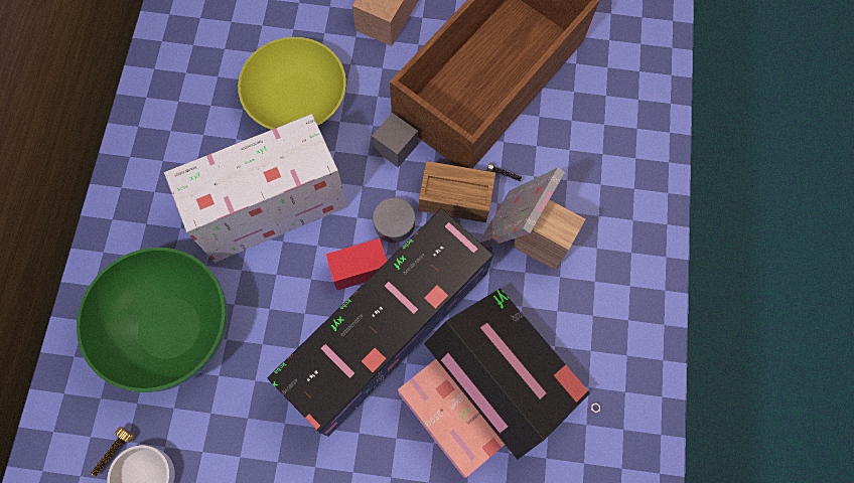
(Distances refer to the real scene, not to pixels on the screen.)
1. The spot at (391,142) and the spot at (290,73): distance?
17.4 cm
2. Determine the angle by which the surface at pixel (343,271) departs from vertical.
90°
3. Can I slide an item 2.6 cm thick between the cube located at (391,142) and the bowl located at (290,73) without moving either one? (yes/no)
yes
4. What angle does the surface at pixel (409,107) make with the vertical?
0°
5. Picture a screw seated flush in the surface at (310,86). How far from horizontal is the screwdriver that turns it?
90°
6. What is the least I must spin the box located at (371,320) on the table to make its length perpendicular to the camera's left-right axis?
41°
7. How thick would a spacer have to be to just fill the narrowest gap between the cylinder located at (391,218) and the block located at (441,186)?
0.8 cm
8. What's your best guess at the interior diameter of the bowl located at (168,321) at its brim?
14.7 cm
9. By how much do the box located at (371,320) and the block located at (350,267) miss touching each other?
0.5 cm
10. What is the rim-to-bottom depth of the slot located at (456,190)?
0.5 cm
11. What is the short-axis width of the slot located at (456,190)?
2.4 cm
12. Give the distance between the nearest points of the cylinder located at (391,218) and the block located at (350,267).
1.1 cm
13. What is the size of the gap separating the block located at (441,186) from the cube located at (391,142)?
3.2 cm
